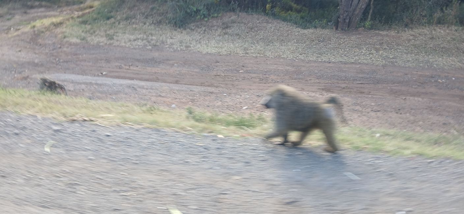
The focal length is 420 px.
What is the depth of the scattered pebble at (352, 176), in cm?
479.7
